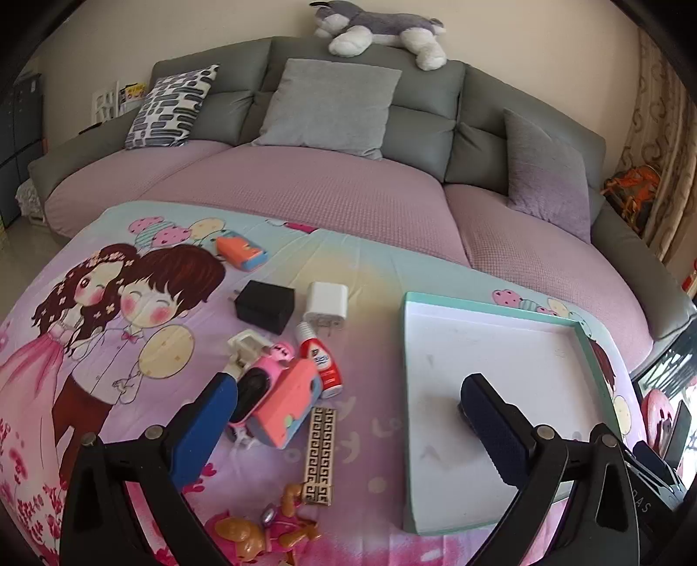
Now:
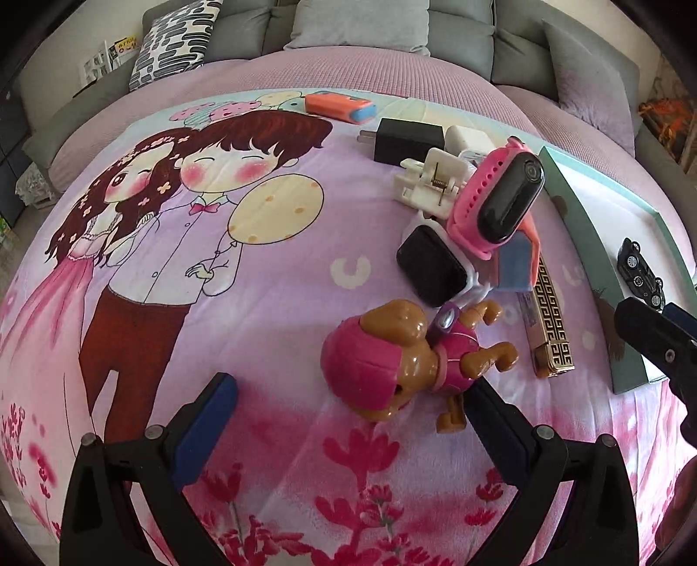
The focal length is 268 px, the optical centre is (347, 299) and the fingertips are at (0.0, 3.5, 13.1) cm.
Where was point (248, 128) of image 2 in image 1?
[169, 267]
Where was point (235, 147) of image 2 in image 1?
[156, 287]
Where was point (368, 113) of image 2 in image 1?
[258, 261]
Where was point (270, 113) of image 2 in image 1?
[189, 252]
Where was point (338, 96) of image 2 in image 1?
[240, 241]
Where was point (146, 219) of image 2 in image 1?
[97, 331]
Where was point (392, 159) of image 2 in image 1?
[248, 320]
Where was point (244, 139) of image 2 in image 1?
[163, 280]
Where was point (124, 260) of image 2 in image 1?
[82, 358]
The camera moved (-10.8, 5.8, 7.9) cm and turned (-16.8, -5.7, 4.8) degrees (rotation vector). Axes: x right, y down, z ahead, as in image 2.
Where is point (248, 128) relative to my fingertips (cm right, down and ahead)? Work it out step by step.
Same point in image 1: (169, 267)
Lens distortion: too large to triangulate
Depth by eye: about 20.8 cm
Right of the camera: about -9.6 cm
Down from the camera: about -16.6 cm
Offset = (right, down, depth) - fingertips = (-9.6, -16.6, 20.8) - (0.0, 3.5, 13.1) = (-9.6, -20.1, 7.7) cm
Between the fingers? no
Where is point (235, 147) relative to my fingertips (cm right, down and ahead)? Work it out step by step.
Same point in image 1: (156, 287)
Lens distortion: too large to triangulate
Depth by eye: about 19.3 cm
Right of the camera: about -9.8 cm
Down from the camera: about -13.4 cm
Offset = (right, down, depth) - fingertips = (-9.8, -13.4, 19.3) - (0.0, 3.5, 13.1) = (-9.8, -16.9, 6.2) cm
Between the fingers? no
